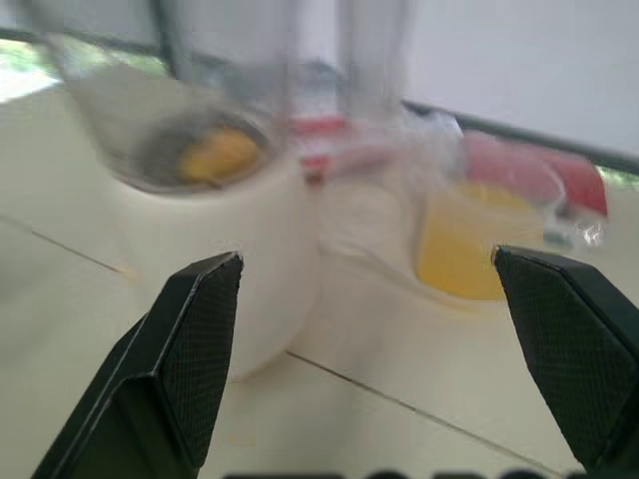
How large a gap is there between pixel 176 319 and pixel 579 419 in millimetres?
72

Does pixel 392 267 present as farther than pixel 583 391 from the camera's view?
Yes

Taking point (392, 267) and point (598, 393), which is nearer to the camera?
point (598, 393)

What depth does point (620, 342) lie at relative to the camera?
6.1cm

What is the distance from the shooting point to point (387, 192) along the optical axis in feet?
1.288

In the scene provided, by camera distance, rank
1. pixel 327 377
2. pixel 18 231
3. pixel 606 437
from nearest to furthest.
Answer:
pixel 606 437
pixel 327 377
pixel 18 231

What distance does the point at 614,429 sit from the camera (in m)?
0.061

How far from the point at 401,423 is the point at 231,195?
0.585 ft

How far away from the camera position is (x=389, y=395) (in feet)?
0.856

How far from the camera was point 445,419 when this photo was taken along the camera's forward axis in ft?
0.813

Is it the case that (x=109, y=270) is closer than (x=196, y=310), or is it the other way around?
(x=196, y=310)

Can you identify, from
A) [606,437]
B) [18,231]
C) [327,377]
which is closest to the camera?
[606,437]

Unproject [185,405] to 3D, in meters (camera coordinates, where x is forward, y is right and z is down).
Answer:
(0.065, -0.022, 0.028)

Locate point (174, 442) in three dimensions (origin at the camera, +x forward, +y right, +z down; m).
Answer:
(0.064, -0.023, 0.033)

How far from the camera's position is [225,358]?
86 mm

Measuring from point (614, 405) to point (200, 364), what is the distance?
68mm

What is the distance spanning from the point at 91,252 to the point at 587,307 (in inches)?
14.89

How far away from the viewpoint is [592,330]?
0.213 ft

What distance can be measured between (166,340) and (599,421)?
0.071 meters

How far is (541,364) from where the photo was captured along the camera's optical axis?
0.080m

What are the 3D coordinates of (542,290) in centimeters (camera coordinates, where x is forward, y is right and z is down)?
(8.0, 4.6, 1.1)

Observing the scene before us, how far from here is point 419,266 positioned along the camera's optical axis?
34.4 centimetres
